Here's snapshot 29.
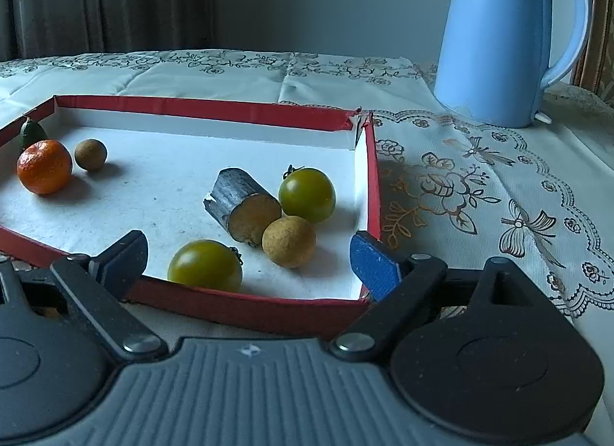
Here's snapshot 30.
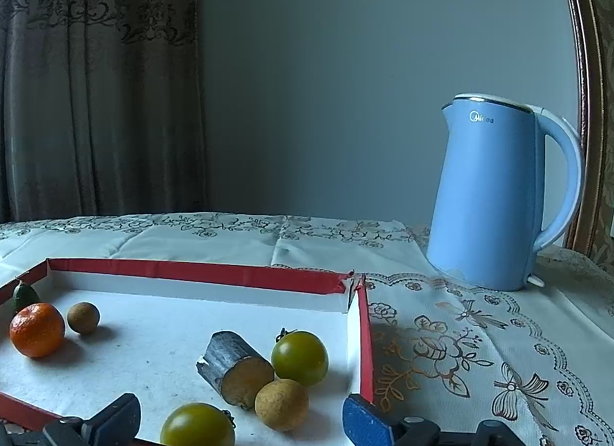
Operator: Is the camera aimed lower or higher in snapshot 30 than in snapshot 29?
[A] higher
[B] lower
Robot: [A]
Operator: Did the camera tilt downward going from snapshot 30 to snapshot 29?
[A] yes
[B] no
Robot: [A]
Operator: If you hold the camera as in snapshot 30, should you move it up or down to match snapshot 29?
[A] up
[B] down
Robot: [B]
